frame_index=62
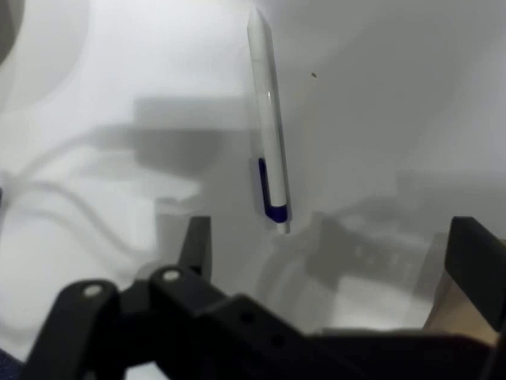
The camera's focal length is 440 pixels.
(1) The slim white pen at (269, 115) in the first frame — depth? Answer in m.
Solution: 0.276
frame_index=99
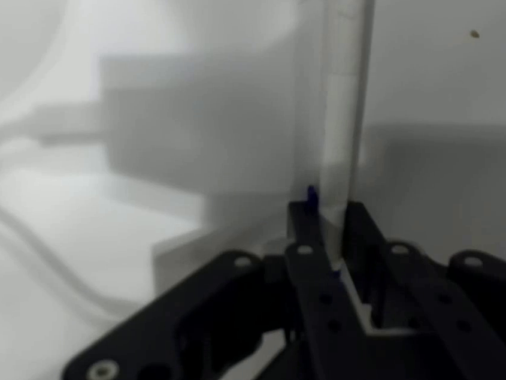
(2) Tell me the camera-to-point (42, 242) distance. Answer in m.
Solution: 0.175
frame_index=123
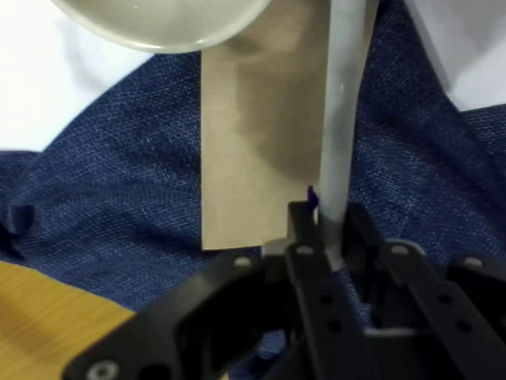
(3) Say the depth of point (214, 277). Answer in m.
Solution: 0.113
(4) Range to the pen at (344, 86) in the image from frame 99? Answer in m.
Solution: 0.147
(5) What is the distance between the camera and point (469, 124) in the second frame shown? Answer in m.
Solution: 0.166
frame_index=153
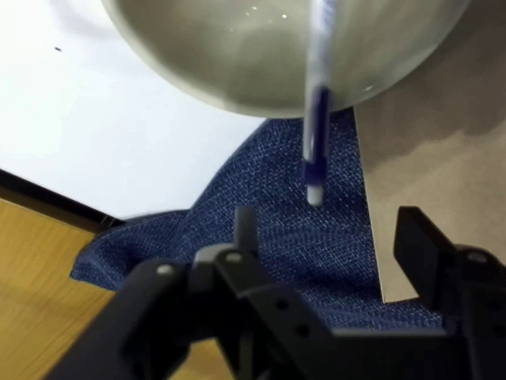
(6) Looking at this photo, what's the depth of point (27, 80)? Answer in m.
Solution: 0.250
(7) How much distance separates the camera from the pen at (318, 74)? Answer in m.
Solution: 0.182
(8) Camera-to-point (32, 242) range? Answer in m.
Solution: 0.355
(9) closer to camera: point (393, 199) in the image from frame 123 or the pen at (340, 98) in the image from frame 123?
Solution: pen at (340, 98) in the image from frame 123
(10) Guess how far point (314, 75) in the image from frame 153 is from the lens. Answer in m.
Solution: 0.182
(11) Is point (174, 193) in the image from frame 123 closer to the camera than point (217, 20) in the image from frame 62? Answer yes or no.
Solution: no
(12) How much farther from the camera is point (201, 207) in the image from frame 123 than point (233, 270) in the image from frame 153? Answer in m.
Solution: 0.194
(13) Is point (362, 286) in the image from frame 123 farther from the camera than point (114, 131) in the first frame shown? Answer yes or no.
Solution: no
